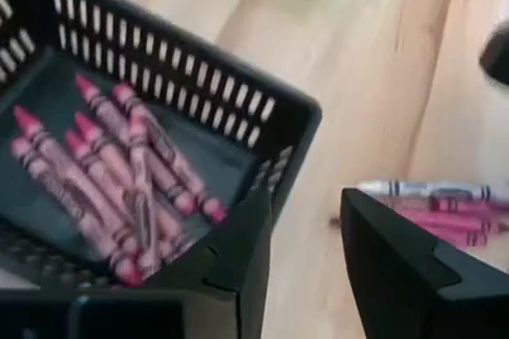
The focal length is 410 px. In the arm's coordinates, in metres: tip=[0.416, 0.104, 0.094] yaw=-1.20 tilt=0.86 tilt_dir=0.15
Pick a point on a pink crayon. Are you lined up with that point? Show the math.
Pink crayon: pixel (72, 175)
Where the gripper would land if lowered vertically: (240, 264)
Error right in the picture ≈ -0.081 m
Error up in the picture ≈ 0.035 m
Picture right, in the arm's axes = (cos(yaw), sin(yaw)) = (cos(-1.20), sin(-1.20)) = (0.362, -0.932)
Picture up, in the arm's axes = (-sin(yaw), cos(yaw)) = (0.932, 0.362)
Move = error right × picture right + error up × picture up = -0.081 × (0.362, -0.932) + 0.035 × (0.932, 0.362) = (0.003, 0.088) m
Goal = tip + move = (0.416, 0.104) + (0.003, 0.088) = (0.419, 0.192) m
Distance to move = √(0.003² + 0.088²) = 0.088 m
Lined up (within 0.02 m)? 0.088 ≥ 0.02, so no
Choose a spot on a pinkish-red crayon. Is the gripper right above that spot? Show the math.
Pinkish-red crayon: pixel (137, 111)
Where the gripper would land if lowered vertically: (240, 264)
Error right in the picture ≈ -0.057 m
Error up in the picture ≈ 0.068 m
Picture right, in the arm's axes = (cos(yaw), sin(yaw)) = (cos(-1.20), sin(-1.20)) = (0.362, -0.932)
Picture up, in the arm's axes = (-sin(yaw), cos(yaw)) = (0.932, 0.362)
Move = error right × picture right + error up × picture up = -0.057 × (0.362, -0.932) + 0.068 × (0.932, 0.362) = (0.043, 0.078) m
Goal = tip + move = (0.416, 0.104) + (0.043, 0.078) = (0.459, 0.182) m
Distance to move = √(0.043² + 0.078²) = 0.089 m
Lined up (within 0.02 m)? 0.089 ≥ 0.02, so no
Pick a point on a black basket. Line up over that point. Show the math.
Black basket: pixel (29, 24)
Where the gripper would land if lowered vertically: (240, 264)
Error right in the picture ≈ -0.112 m
Error up in the picture ≈ 0.103 m
Picture right, in the arm's axes = (cos(yaw), sin(yaw)) = (cos(-1.20), sin(-1.20)) = (0.362, -0.932)
Picture up, in the arm's axes = (-sin(yaw), cos(yaw)) = (0.932, 0.362)
Move = error right × picture right + error up × picture up = -0.112 × (0.362, -0.932) + 0.103 × (0.932, 0.362) = (0.055, 0.142) m
Goal = tip + move = (0.416, 0.104) + (0.055, 0.142) = (0.471, 0.246) m
Distance to move = √(0.055² + 0.142²) = 0.152 m
Lined up to begin with (within 0.02 m)? 0.152 ≥ 0.02, so no
